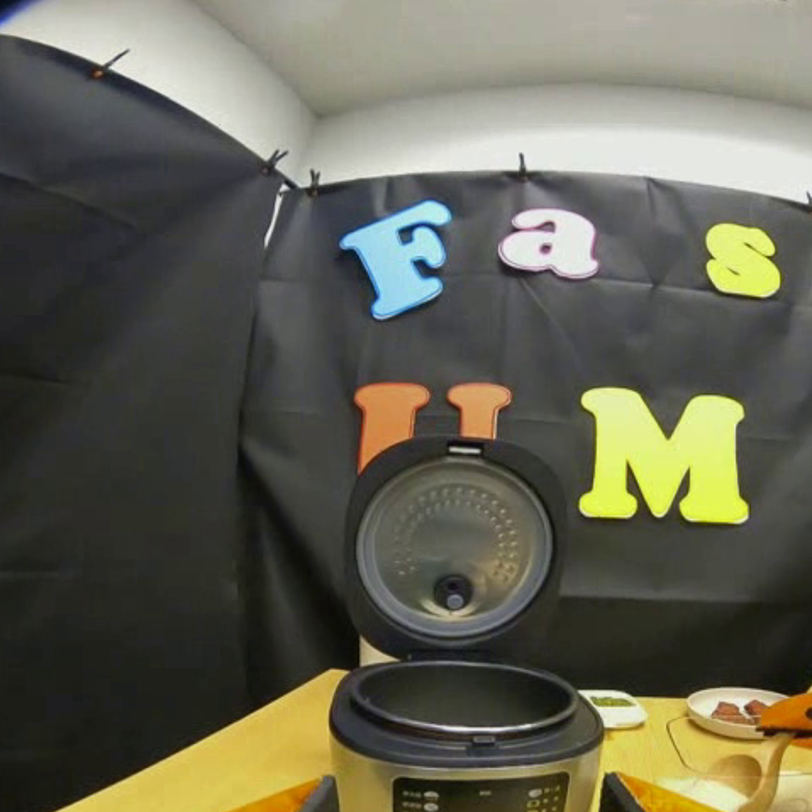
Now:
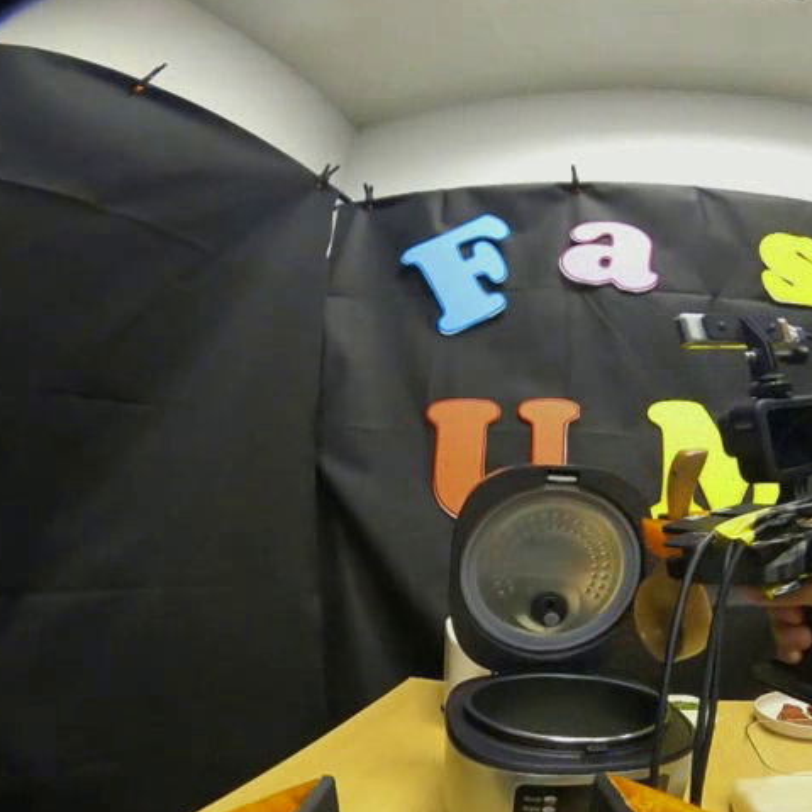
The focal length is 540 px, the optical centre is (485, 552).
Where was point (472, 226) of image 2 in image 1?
[413, 211]
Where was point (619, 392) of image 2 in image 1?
[553, 379]
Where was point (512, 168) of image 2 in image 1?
[461, 156]
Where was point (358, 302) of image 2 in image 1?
[293, 286]
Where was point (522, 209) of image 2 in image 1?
[467, 196]
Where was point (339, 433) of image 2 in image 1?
[265, 416]
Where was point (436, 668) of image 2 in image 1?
[353, 658]
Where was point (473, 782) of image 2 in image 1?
[357, 775]
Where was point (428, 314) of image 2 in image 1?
[362, 298]
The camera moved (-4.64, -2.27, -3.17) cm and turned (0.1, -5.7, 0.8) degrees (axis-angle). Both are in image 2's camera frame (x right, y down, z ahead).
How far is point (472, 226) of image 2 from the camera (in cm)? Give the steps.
In image 1: (413, 211)
Lens distortion: too large to triangulate
Estimated depth ≈ 106.7 cm
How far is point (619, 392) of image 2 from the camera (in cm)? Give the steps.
In image 1: (553, 379)
Lens distortion: too large to triangulate
Estimated depth ≈ 103.6 cm
